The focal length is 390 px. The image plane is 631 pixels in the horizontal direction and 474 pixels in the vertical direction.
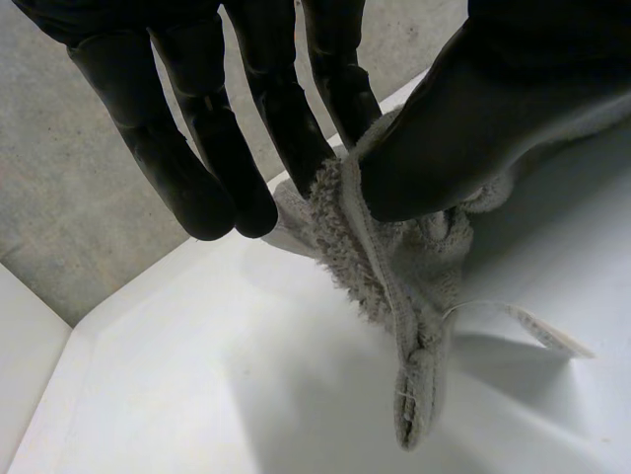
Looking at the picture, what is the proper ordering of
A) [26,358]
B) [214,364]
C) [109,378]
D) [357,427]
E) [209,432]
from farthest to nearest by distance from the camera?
[26,358], [109,378], [214,364], [209,432], [357,427]

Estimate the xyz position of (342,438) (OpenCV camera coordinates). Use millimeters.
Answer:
(12, 91, 176)

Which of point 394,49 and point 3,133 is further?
point 394,49

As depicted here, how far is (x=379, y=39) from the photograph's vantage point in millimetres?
698

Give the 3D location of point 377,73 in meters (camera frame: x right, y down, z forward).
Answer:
(0.112, -0.307, 0.710)

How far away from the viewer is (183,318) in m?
0.38

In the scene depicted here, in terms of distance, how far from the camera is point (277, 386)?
0.23m

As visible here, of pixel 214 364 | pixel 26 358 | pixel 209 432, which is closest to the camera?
pixel 209 432

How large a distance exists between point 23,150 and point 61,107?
80mm

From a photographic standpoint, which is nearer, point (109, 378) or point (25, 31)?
point (109, 378)

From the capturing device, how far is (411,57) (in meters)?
0.73

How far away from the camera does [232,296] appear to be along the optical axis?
1.180ft

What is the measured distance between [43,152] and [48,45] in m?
0.14

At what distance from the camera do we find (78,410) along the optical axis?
342 millimetres

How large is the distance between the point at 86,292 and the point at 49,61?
1.099 ft

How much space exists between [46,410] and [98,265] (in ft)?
0.87

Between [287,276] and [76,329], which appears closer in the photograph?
[287,276]

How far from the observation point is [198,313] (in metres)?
0.37

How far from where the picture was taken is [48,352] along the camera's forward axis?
19.32 inches

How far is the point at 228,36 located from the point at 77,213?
1.170ft

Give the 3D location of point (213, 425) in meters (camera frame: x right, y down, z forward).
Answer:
(-0.061, 0.109, 0.228)

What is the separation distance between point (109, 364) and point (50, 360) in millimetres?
166

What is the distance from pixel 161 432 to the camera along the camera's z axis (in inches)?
9.84
